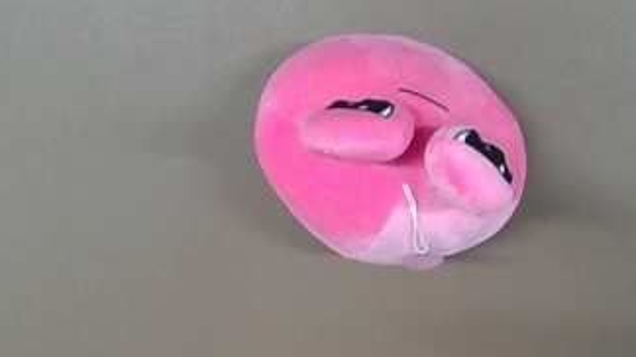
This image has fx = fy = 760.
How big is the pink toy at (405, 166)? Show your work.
Physical span ≈ 17.2 cm
Endpoints: (301, 49), (475, 244)
Span in the image = √((475 − 301)² + (244 − 49)²) = 261 px
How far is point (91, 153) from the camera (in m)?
0.597
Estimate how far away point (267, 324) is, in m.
0.627
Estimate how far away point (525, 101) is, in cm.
56.0
